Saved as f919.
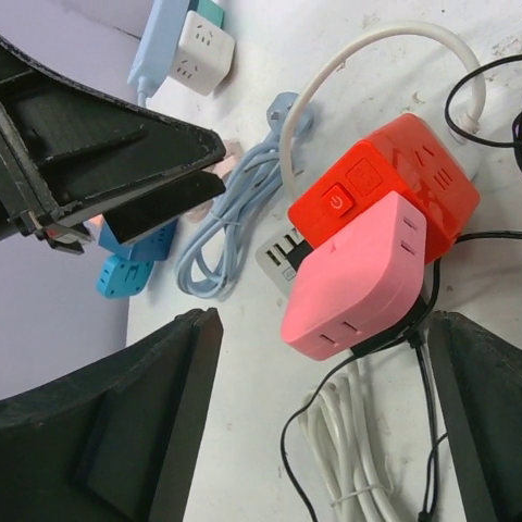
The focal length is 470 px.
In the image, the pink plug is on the right.
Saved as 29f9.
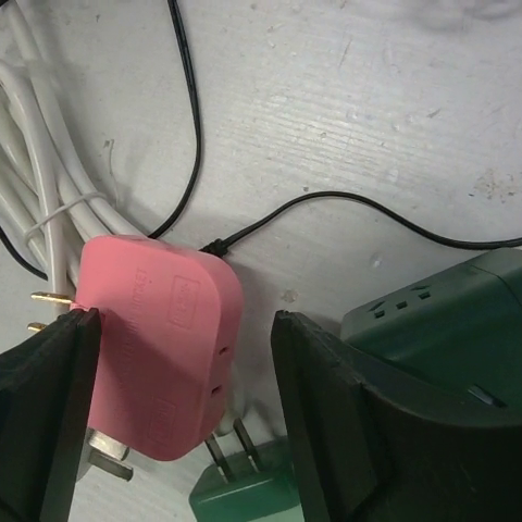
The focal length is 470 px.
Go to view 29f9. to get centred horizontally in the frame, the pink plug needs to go right.
